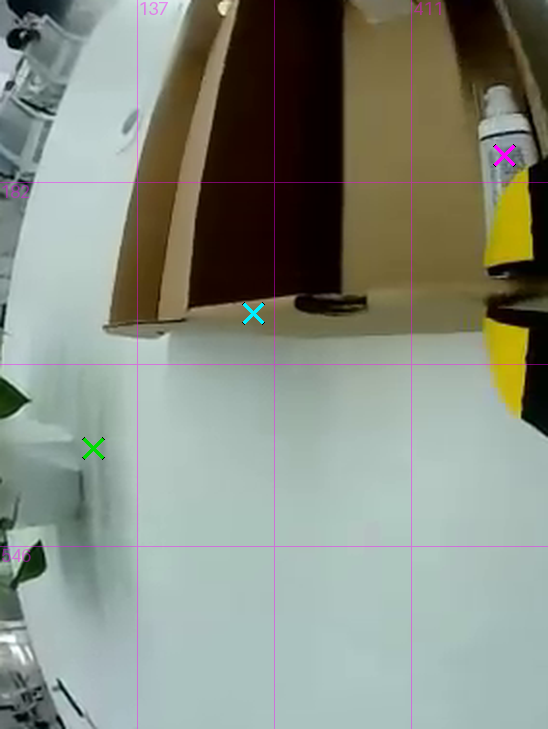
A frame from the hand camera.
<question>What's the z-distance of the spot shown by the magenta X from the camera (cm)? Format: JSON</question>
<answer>{"value_cm": 14.1}</answer>
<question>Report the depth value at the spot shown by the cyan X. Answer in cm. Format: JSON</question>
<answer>{"value_cm": 15.0}</answer>
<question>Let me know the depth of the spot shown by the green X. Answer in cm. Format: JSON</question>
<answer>{"value_cm": 44.0}</answer>
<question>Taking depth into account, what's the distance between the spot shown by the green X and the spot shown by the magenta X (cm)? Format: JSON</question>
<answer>{"value_cm": 47.3}</answer>
